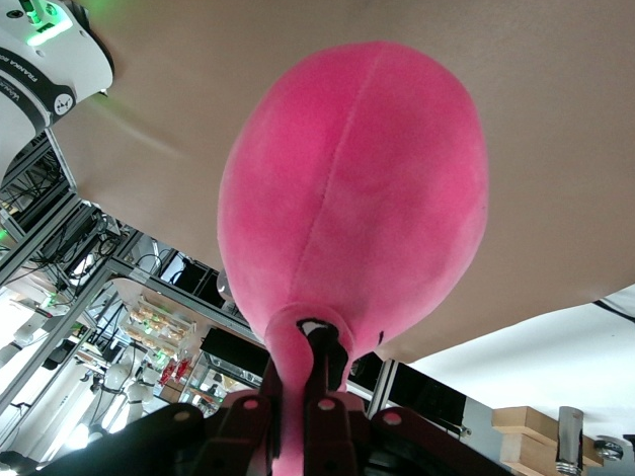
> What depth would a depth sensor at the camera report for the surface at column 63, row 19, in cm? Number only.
62.7
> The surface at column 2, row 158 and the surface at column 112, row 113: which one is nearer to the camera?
surface at column 2, row 158
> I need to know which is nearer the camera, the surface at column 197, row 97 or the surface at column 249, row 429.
surface at column 249, row 429
